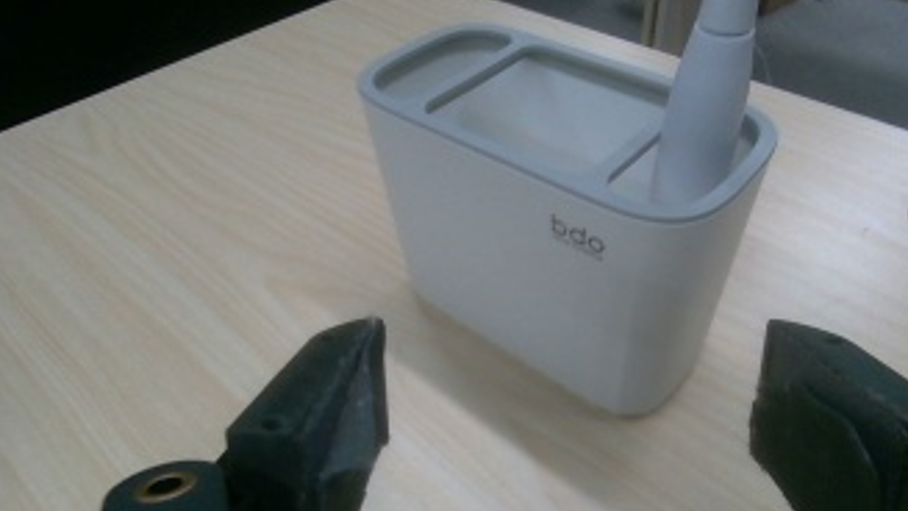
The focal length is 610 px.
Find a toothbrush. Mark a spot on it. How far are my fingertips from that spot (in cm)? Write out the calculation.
Where the fingertips would meet: pixel (563, 351), depth ≈ 11.2 cm
Toothbrush: pixel (709, 87), depth ≈ 17.1 cm
Ahead = object depth - fingertip depth = 17.1 - 11.2 = 5.9 cm
Right of the fingertips ≈ 4.6 cm
Down from the fingertips ≈ -7.2 cm
Total distance = √(ahead² + right² + down²) = √(5.9² + 4.6² + (-7.2)²) = 10.4 cm
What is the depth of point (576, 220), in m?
0.185
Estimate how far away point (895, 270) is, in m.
0.311
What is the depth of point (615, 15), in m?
2.019
